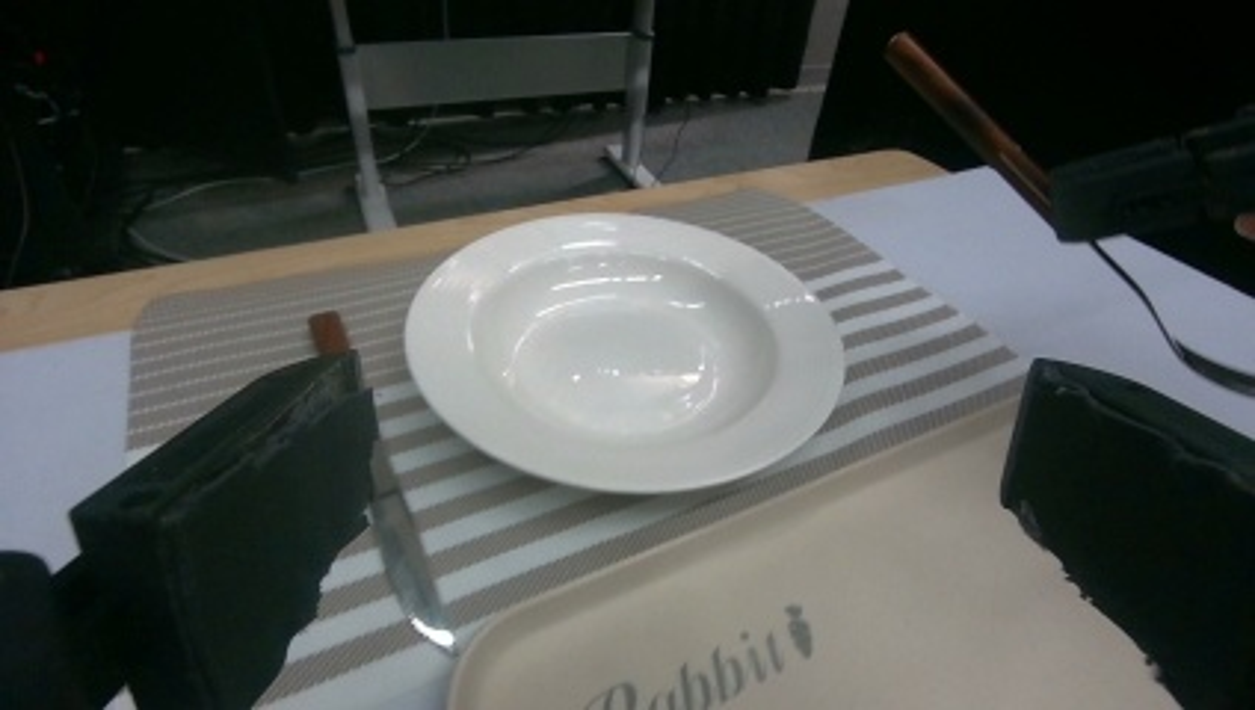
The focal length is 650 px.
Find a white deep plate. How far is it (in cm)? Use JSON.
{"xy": [623, 347], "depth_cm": 34.9}
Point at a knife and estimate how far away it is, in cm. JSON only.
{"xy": [401, 545], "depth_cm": 25.2}
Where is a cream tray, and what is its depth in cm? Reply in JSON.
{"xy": [892, 593], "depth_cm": 25.4}
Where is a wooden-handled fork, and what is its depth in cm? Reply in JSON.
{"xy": [966, 122], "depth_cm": 24.1}
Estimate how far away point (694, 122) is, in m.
2.34
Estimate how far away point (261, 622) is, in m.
0.07
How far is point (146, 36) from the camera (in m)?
1.41
